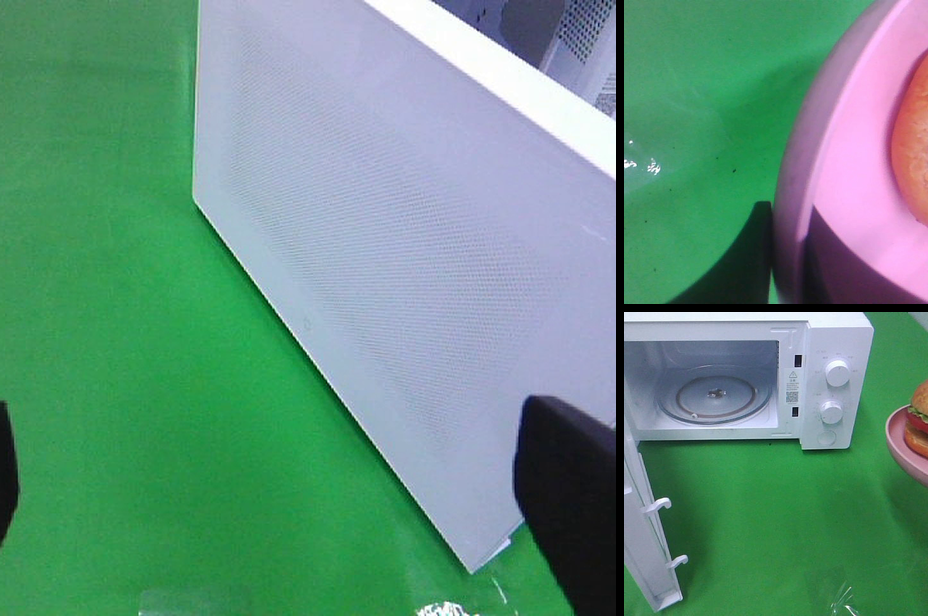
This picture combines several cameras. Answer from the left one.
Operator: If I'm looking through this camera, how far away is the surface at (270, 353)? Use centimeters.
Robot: 26.0cm.
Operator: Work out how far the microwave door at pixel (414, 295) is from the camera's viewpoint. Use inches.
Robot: 7.9in.
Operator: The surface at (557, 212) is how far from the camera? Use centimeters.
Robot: 15.3cm.
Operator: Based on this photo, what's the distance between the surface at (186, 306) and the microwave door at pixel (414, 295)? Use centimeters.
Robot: 9.8cm.
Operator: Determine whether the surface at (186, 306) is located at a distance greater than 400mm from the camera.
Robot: No.
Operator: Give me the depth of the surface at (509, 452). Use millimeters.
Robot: 119mm.
